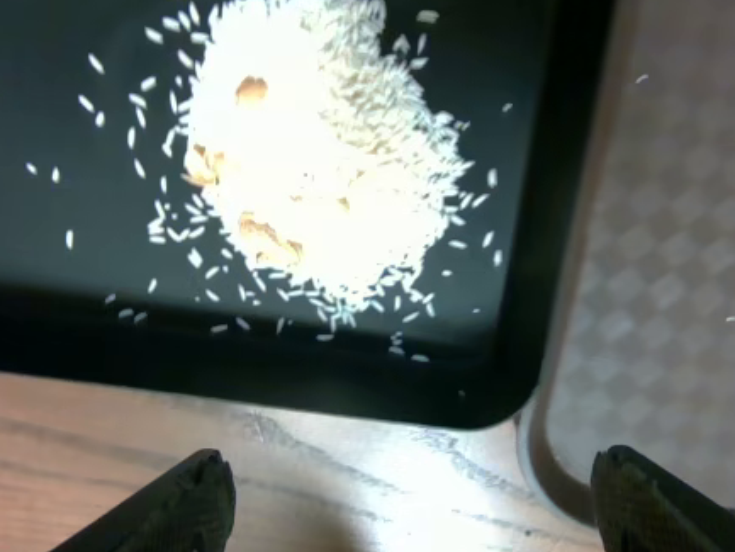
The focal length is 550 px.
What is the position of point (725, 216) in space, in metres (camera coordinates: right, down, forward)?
(0.143, -0.024, 0.208)

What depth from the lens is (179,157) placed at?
215 millimetres

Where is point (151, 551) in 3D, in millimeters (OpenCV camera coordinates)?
(-27, 34, 70)

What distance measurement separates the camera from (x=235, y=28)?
8.04 inches

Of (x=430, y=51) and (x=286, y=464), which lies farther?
(x=286, y=464)

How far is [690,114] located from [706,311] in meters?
0.080

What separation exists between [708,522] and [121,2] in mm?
233

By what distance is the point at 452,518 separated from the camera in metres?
0.243

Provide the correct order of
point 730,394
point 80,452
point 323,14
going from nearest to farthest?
point 323,14, point 730,394, point 80,452

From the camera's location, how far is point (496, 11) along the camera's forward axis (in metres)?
0.199

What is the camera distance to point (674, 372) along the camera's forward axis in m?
0.222

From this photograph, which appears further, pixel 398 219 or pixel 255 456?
pixel 255 456

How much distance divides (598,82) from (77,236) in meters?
0.200

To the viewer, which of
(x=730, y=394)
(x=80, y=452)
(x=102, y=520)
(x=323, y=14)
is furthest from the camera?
(x=80, y=452)

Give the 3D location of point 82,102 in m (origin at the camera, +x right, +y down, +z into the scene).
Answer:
(-0.106, -0.065, 0.214)

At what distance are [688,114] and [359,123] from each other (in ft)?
0.413

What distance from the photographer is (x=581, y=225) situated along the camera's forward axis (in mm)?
212

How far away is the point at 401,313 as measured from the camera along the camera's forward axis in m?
0.223

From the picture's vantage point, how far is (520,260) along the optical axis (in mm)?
215

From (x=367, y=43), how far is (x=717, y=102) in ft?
0.442

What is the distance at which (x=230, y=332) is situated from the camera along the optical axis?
228 mm

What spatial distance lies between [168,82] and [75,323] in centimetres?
10.3

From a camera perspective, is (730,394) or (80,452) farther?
(80,452)
